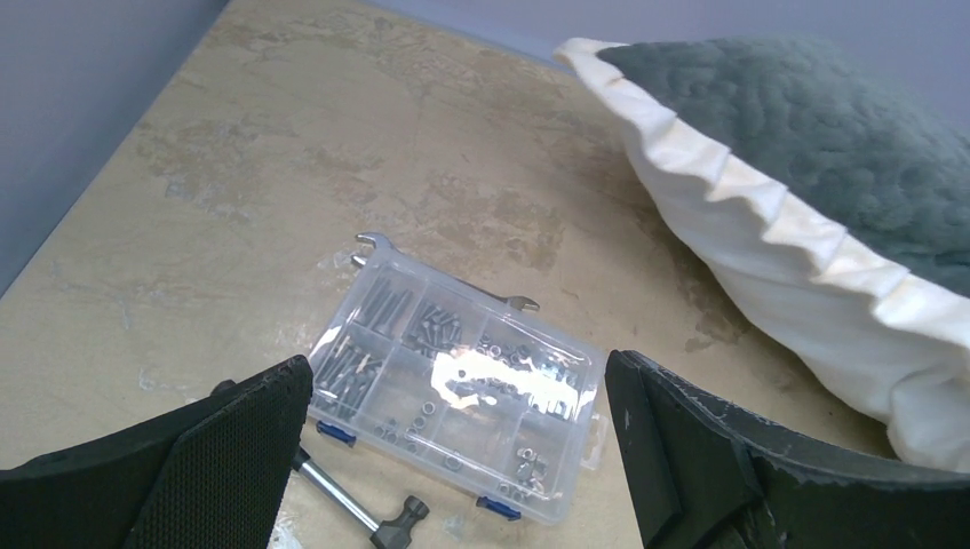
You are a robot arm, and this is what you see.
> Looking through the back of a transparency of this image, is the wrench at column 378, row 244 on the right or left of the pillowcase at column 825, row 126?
right
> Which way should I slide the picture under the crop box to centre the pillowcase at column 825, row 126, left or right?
left
